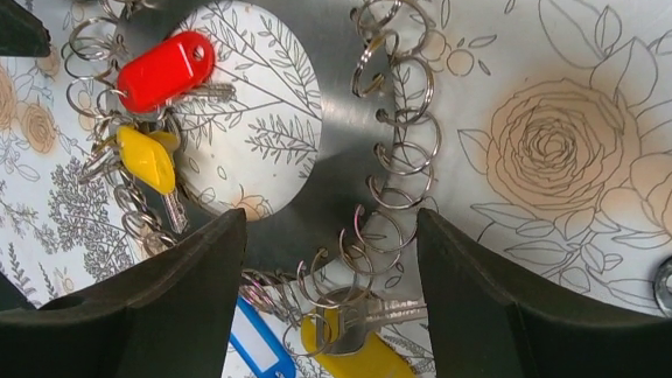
Measured at the fingertips, my distance to the red-tagged key at (182, 62) is 3.5 inches.
Aligning the TCP with the yellow-tagged key at (145, 158) requires a shift to the left.
Centering the tool tip on the blue-tagged key at (254, 341) calls for a sideways translation of 1.3 inches to the left.
Depth-wise, along the approach, the yellow-tagged key at (145, 158) lies in front of the fingers by 1.5 inches.
